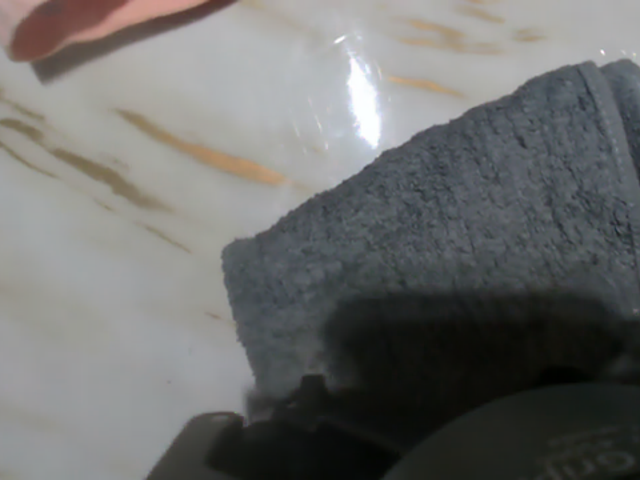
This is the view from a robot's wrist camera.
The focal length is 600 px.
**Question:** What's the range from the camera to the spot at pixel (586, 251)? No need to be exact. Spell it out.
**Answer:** nineteen centimetres

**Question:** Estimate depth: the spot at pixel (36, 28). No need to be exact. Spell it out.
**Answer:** twenty-one centimetres

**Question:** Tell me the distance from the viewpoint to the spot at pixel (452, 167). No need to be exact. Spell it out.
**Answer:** nineteen centimetres

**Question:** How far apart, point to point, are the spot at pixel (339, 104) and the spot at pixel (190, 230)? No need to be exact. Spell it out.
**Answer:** eight centimetres

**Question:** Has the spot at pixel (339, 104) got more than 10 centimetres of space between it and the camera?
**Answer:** yes

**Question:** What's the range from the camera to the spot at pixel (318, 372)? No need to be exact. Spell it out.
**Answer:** nineteen centimetres

